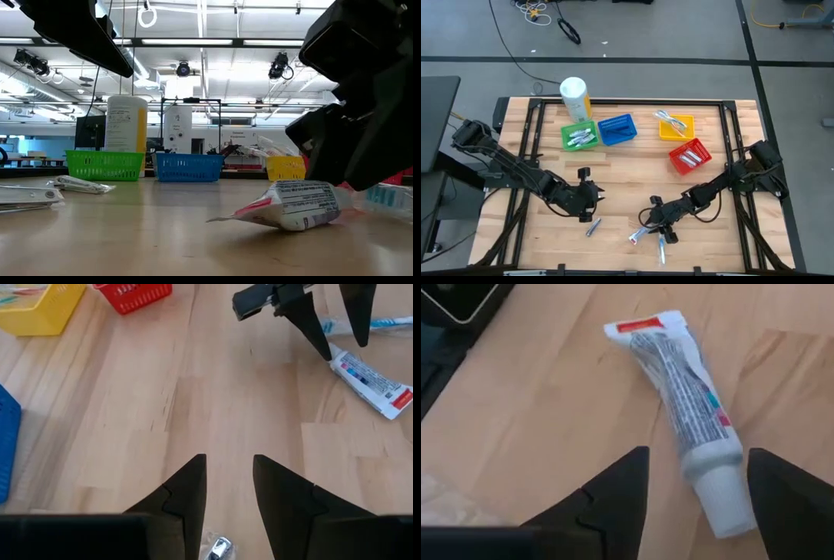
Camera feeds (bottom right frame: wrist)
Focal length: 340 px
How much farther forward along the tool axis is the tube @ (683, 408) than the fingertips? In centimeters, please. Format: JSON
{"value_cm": 1.5}
